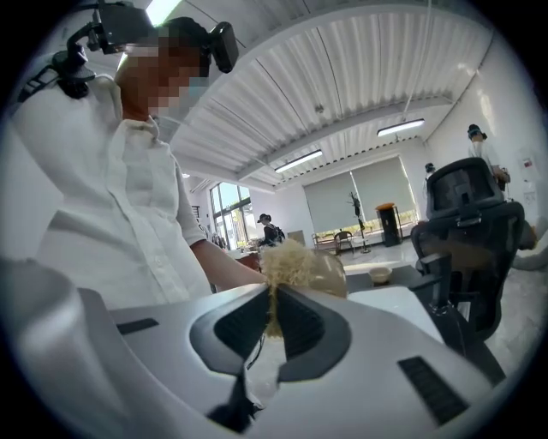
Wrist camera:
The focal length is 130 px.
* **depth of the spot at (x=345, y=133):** 244.2 centimeters
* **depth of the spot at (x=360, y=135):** 254.6 centimeters
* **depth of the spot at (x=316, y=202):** 423.8 centimeters
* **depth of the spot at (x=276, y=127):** 206.1 centimeters
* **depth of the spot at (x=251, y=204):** 502.6 centimeters
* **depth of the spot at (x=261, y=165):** 302.8 centimeters
